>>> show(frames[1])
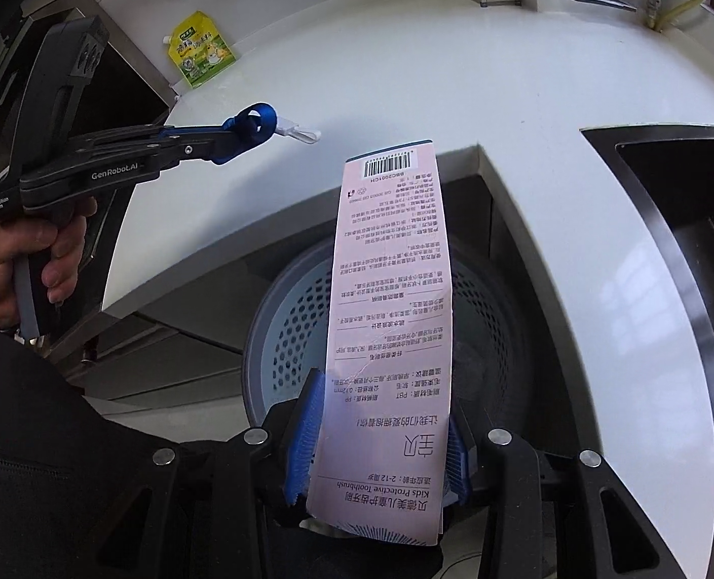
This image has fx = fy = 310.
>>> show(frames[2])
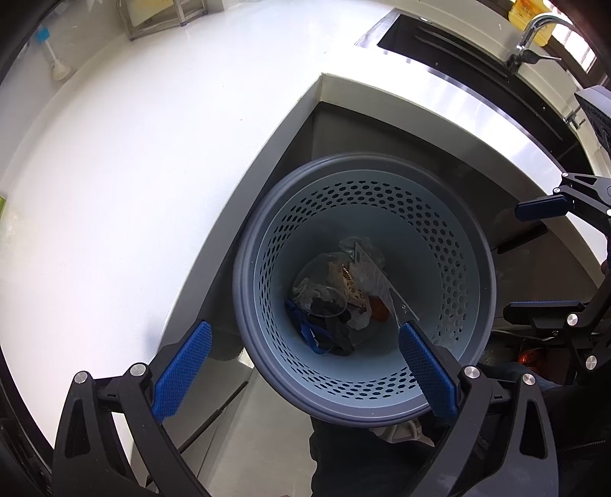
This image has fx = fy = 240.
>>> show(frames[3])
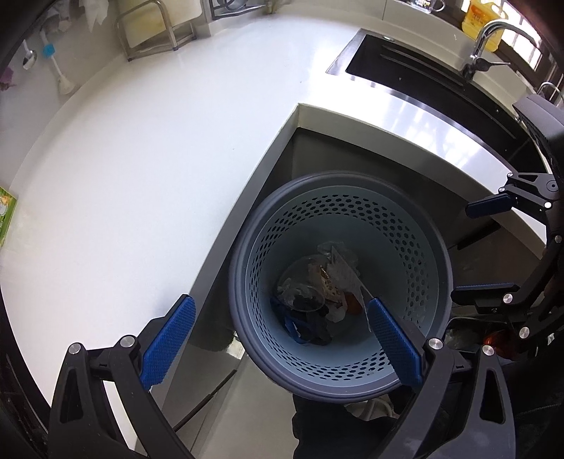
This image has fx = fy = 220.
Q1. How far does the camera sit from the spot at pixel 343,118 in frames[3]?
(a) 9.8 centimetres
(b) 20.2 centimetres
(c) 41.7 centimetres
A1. (b) 20.2 centimetres

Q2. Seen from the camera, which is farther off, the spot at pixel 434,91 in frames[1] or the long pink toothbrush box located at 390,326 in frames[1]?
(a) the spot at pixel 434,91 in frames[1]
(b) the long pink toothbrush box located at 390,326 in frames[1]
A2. (a) the spot at pixel 434,91 in frames[1]

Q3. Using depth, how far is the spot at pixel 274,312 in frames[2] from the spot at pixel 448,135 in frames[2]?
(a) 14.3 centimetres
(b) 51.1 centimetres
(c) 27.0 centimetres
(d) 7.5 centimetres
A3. (c) 27.0 centimetres

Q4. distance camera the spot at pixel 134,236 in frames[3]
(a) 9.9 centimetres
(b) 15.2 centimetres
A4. (b) 15.2 centimetres

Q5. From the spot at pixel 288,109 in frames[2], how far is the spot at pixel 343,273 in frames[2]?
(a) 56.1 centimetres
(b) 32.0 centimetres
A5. (b) 32.0 centimetres

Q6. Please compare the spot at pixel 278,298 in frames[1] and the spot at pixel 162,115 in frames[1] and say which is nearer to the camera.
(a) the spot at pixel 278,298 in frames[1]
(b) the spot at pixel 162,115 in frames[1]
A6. (a) the spot at pixel 278,298 in frames[1]

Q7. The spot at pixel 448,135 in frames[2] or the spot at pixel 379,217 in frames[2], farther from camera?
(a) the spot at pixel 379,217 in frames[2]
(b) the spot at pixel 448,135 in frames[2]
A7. (a) the spot at pixel 379,217 in frames[2]

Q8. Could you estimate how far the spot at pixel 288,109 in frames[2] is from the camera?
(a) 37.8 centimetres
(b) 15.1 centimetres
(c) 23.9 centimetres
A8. (b) 15.1 centimetres

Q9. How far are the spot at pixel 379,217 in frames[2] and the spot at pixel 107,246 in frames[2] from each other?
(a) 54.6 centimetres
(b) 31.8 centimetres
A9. (b) 31.8 centimetres

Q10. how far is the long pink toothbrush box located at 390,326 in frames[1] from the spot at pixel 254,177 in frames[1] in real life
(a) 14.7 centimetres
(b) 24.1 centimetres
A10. (b) 24.1 centimetres

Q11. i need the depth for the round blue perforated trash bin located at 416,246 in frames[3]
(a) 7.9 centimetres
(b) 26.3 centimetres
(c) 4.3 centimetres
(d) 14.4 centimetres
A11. (b) 26.3 centimetres

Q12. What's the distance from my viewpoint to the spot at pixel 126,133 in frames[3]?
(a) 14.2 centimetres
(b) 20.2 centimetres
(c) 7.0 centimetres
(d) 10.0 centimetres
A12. (b) 20.2 centimetres

